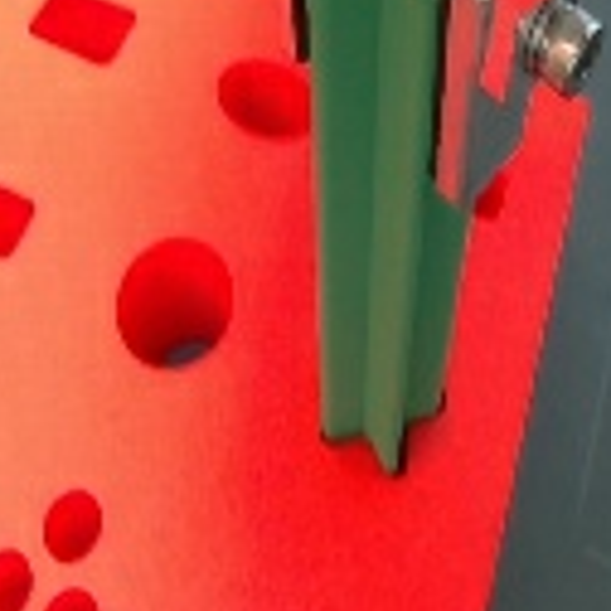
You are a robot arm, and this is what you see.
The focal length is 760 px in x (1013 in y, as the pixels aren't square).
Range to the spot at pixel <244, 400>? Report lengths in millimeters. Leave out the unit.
220
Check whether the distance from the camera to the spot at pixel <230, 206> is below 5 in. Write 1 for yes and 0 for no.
0
